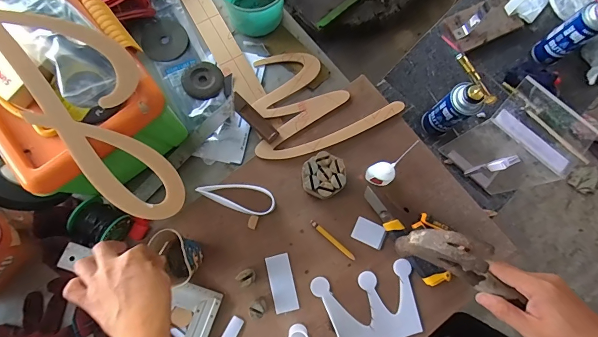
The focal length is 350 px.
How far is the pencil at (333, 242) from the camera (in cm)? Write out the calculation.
Opposite edges: (311, 221), (355, 259)
Actual span across the line of sight ≈ 10.0 cm
Span in the image = sqrt((355 - 311)^2 + (259 - 221)^2) = 58 px
Distance from the camera = focal length * actual span / span in the image = 350 * 10.0 / 58 = 60.3 cm
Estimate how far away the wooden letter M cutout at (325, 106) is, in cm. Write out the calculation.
Opposite edges: (251, 105), (405, 105)
Actual span across the line of sight ≈ 28.6 cm
Span in the image = 405 - 251 = 154 px
Distance from the camera = focal length * actual span / span in the image = 350 * 28.6 / 154 = 65.0 cm
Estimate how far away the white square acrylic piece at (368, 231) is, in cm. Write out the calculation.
Opposite edges: (354, 226), (384, 240)
Actual span across the line of sight ≈ 5.8 cm
Span in the image = sqrt((384 - 354)^2 + (240 - 226)^2) = 33 px
Distance from the camera = focal length * actual span / span in the image = 350 * 5.8 / 33 = 61.5 cm
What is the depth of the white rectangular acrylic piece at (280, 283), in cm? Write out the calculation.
Opposite edges: (275, 255), (288, 312)
Actual span across the line of sight ≈ 9.8 cm
Span in the image = sqrt((288 - 275)^2 + (312 - 255)^2) = 58 px
Distance from the camera = focal length * actual span / span in the image = 350 * 9.8 / 58 = 59.1 cm
